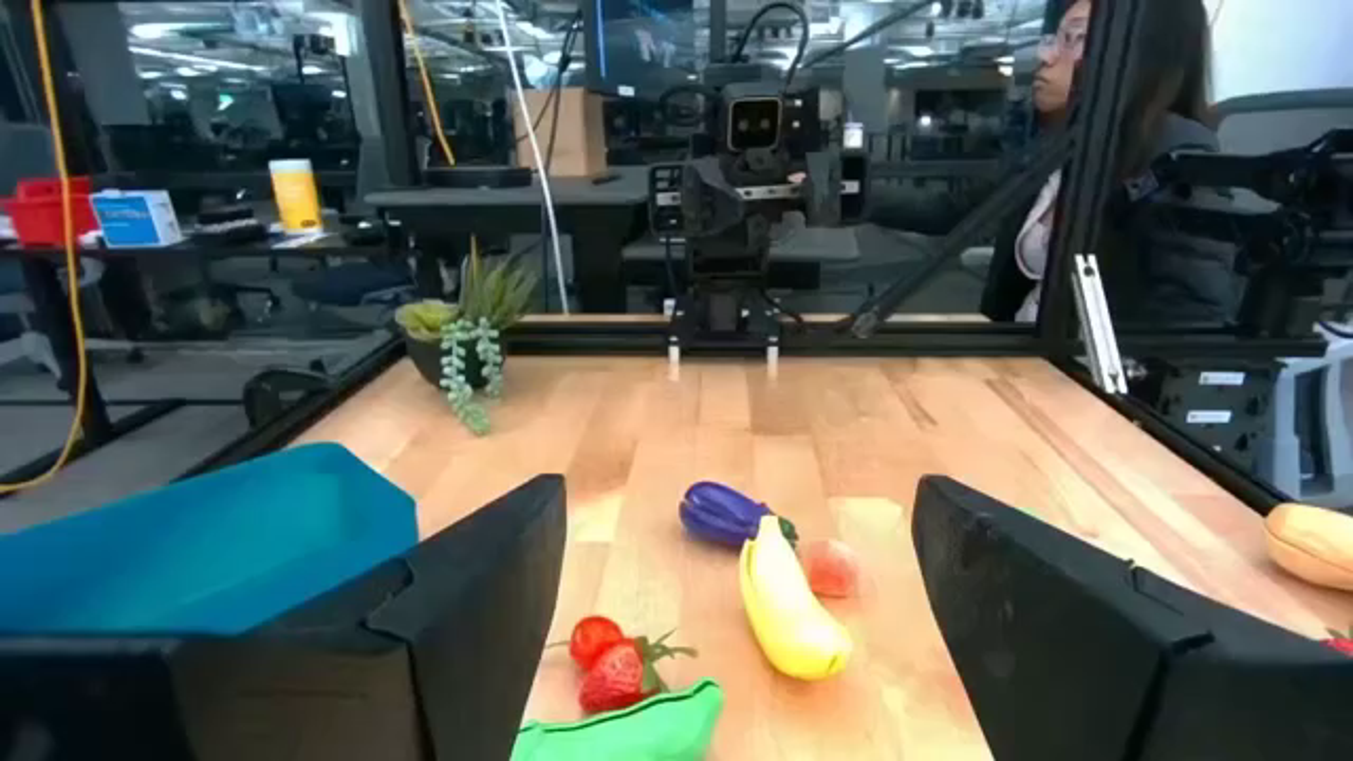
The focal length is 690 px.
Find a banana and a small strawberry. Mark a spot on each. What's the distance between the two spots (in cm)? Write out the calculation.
Banana: pixel (800, 635), depth ~ 29.5 cm
Small strawberry: pixel (622, 679), depth ~ 28.4 cm
Gap across the image ~ 7.7 cm
Depth gap = 29.5 - 28.4 = 1.1 cm
Total distance = sqrt(gap across the image**2 + depth gap**2) = sqrt(7.7**2 + 1.1**2) = 7.8 cm
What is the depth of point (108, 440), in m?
2.481
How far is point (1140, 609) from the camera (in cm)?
6.4
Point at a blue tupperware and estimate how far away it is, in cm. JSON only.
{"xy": [214, 550], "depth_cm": 37.7}
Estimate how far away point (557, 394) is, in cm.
65.3
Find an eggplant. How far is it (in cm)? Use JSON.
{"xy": [721, 514], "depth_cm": 40.5}
